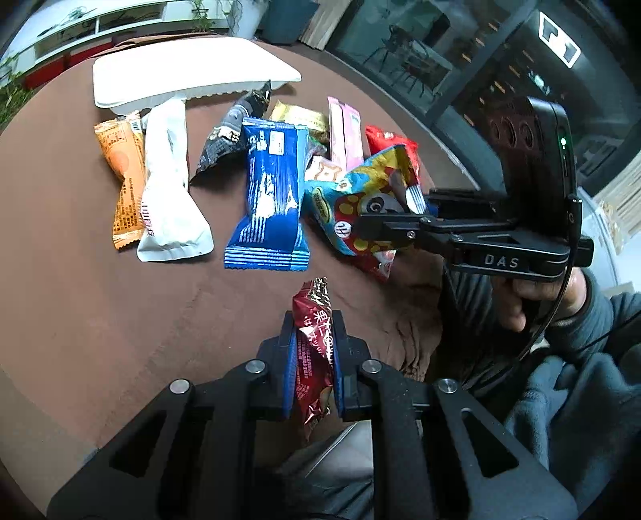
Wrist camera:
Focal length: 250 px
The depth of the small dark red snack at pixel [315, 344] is 3.9 inches.
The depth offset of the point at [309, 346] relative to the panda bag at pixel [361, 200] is -3.9 inches.
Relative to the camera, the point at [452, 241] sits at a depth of 5.5 inches.
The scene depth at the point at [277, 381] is 2.9 inches.
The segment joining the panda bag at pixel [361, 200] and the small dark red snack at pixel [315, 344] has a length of 5.4 inches.
